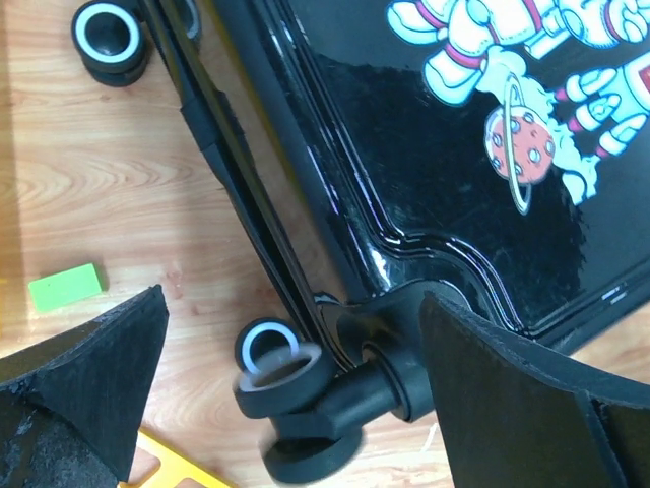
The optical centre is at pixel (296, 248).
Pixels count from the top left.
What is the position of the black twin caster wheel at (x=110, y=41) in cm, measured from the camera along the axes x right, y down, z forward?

(-15.1, -16.8, 35.3)

